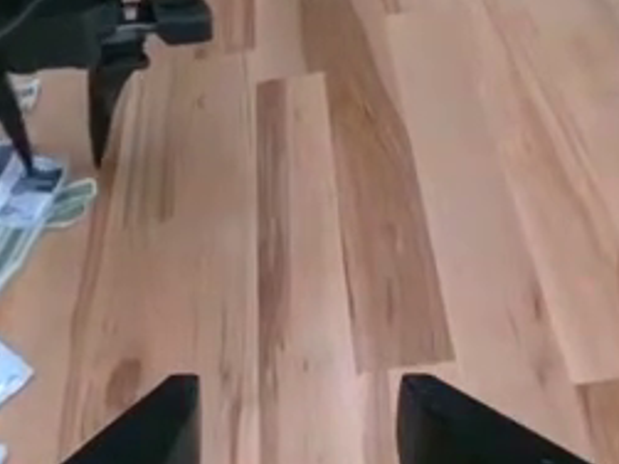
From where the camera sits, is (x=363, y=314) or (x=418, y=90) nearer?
(x=363, y=314)

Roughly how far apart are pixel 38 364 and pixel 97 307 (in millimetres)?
42

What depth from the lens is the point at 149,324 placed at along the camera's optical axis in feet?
1.29

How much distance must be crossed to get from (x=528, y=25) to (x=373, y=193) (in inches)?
6.49

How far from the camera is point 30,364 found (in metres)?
0.39

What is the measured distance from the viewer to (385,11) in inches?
21.64

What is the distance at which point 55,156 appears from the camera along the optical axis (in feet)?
1.65

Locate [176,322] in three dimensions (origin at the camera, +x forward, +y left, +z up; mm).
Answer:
(393, 67, -45)

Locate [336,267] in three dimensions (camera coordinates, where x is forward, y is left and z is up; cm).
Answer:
(40.1, -1.3, -1.8)

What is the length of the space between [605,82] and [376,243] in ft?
0.54

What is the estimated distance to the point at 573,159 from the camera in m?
0.43

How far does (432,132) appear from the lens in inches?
18.08

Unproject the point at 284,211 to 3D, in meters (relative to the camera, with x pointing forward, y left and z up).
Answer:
(0.435, 0.014, 0.011)

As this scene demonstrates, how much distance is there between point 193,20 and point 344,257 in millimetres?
154

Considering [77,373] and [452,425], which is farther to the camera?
[77,373]

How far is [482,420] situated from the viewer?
90mm

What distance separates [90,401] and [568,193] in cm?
25.5

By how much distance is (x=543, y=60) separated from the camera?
485 millimetres

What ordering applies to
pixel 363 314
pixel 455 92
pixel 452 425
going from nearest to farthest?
1. pixel 452 425
2. pixel 363 314
3. pixel 455 92

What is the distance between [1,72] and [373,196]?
8.23 inches

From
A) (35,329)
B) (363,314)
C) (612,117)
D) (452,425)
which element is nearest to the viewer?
(452,425)

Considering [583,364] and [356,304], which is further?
[356,304]

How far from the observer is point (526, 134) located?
444 mm
